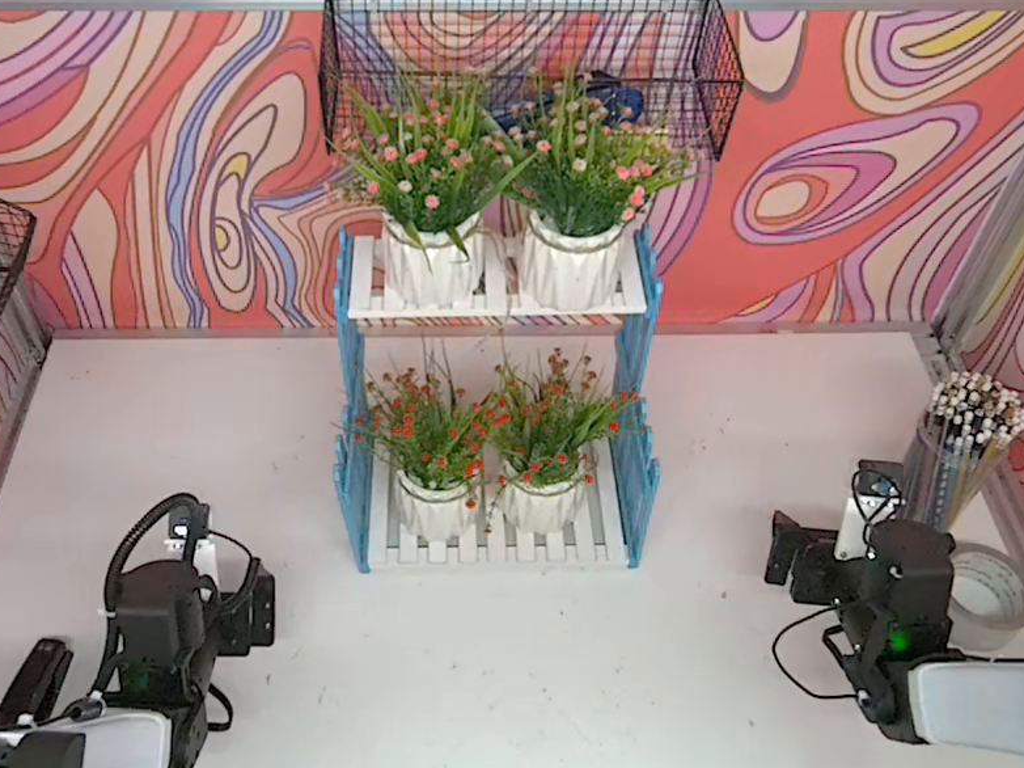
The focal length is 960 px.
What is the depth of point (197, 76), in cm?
100.2
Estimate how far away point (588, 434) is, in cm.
91.9
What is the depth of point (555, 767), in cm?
88.2
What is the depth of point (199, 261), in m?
1.18
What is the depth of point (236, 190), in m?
1.11
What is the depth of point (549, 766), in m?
0.88
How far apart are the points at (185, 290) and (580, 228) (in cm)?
59.9
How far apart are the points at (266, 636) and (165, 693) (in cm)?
16.1
